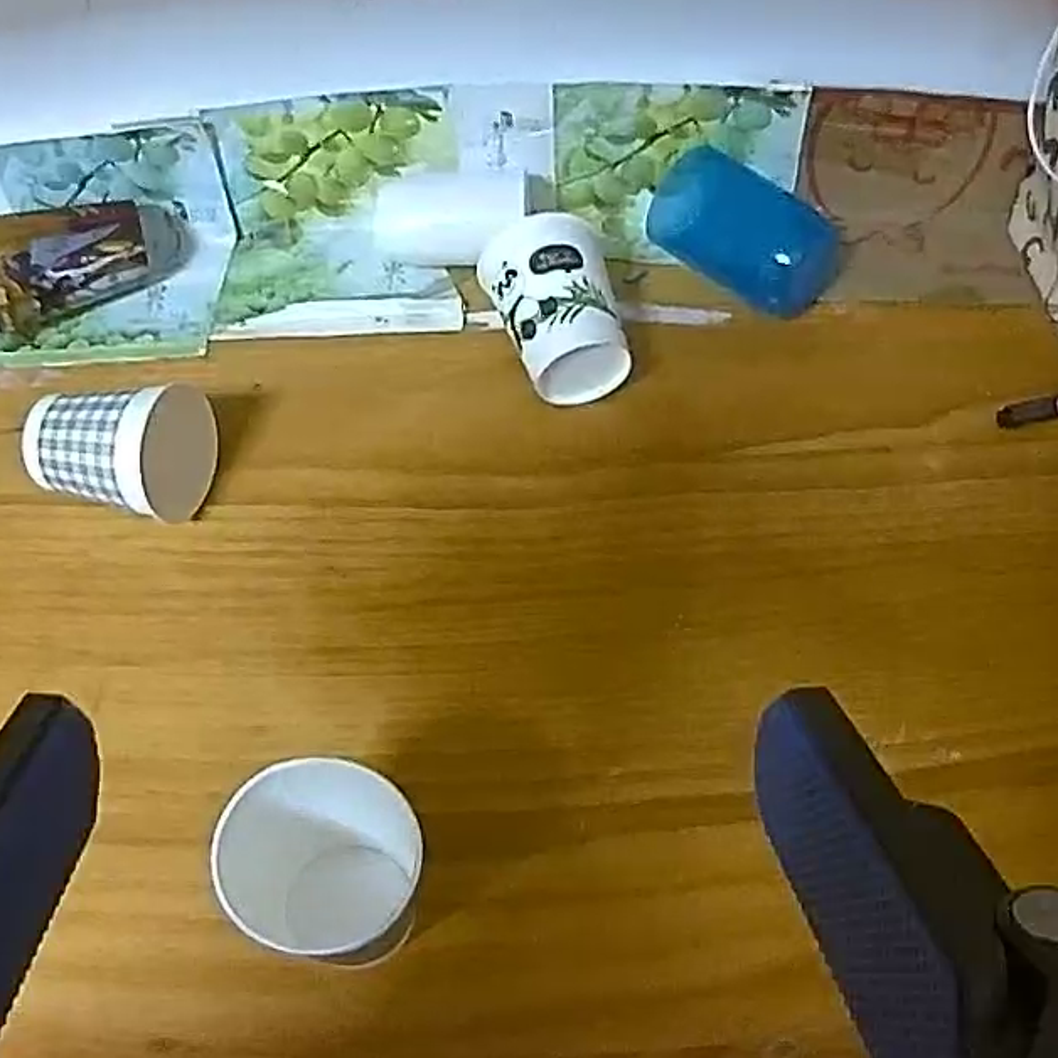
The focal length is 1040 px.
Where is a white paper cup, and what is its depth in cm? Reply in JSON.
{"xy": [319, 858], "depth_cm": 34.7}
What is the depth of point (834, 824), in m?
0.091
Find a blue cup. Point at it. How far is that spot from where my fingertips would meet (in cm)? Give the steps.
Where the fingertips would meet: at (439, 713), depth ≈ 12.9 cm
Blue cup: at (742, 226), depth ≈ 57.1 cm
Ahead = object depth - fingertip depth = 57.1 - 12.9 = 44.2 cm
Right of the fingertips ≈ 17.7 cm
Down from the fingertips ≈ -15.1 cm
Straight-line distance = √(ahead² + right² + down²) = √(44.2² + 17.7² + (-15.1)²) = 49.9 cm
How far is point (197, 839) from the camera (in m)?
0.415
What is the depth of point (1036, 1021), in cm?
6.0
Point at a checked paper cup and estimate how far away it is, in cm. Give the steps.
Pixel: (122, 447)
Opposite edges: (119, 391), (119, 509)
Apparent span = 509 - 391 = 118 px
True span ≈ 5.8 cm
Depth = focal length · true span / apparent span = 1040 · 5.8 / 118 = 51.1 cm
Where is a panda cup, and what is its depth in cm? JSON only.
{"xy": [551, 304], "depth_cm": 52.9}
